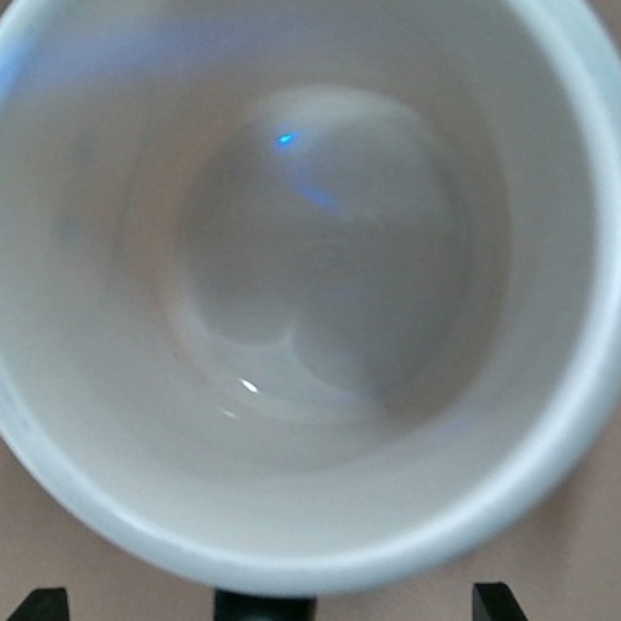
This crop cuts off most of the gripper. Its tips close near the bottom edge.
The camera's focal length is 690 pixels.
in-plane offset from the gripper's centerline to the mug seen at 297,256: right: 0.006 m; up: 0.081 m
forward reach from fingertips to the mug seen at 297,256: 0.013 m
